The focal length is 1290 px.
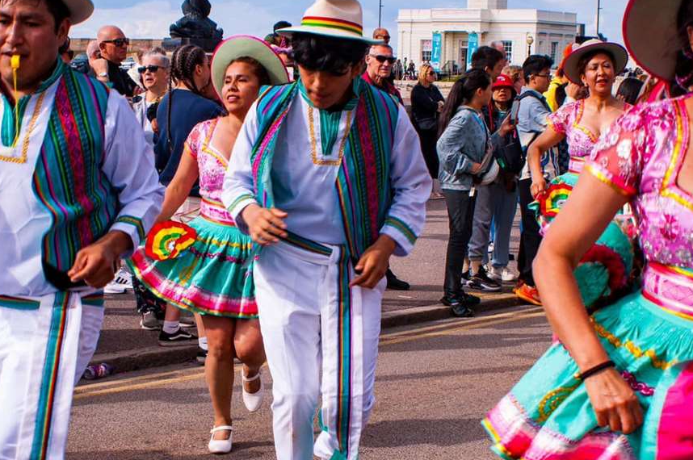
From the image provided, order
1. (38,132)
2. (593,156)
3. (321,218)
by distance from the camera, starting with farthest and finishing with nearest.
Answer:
(321,218) → (38,132) → (593,156)

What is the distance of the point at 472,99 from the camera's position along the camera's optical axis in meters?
11.8

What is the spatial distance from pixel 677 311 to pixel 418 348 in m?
6.72

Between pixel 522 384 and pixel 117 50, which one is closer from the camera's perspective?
pixel 522 384

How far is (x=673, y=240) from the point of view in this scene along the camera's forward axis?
115 inches

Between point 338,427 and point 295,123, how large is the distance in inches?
48.4

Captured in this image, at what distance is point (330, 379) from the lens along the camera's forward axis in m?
5.10

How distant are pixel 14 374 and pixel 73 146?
751 mm

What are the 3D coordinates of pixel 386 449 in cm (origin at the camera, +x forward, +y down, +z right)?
(658, 112, 21)

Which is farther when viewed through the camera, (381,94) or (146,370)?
(146,370)

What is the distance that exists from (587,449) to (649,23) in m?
1.05

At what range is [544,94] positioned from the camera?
12.9m

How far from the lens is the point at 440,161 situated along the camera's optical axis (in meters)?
11.5

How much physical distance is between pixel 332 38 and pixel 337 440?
5.23 feet

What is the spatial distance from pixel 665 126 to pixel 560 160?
30.8 feet

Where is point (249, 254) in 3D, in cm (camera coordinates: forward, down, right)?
(679, 13, -51)

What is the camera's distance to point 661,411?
9.06 ft

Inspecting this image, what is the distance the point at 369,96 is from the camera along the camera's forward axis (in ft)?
17.1

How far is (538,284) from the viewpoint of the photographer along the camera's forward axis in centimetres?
293

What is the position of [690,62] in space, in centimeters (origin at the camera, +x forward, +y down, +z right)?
(329, -42, 86)

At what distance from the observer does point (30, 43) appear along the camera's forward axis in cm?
406

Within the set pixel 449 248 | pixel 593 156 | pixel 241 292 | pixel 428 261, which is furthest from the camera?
pixel 428 261

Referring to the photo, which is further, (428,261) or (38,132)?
(428,261)
